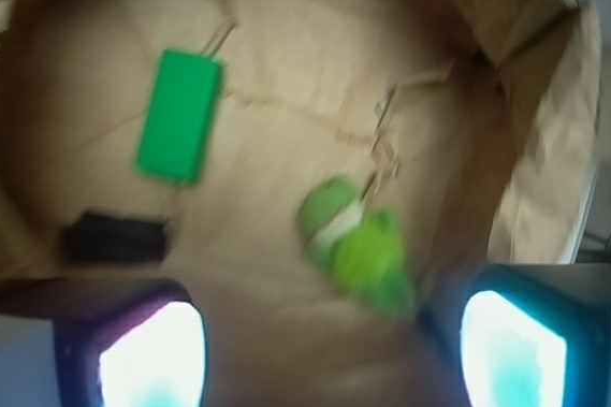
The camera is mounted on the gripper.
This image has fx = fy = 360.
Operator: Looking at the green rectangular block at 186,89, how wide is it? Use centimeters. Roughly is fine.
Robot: Maybe 3cm.
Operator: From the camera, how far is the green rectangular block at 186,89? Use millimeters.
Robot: It's roughly 177mm from the lens.
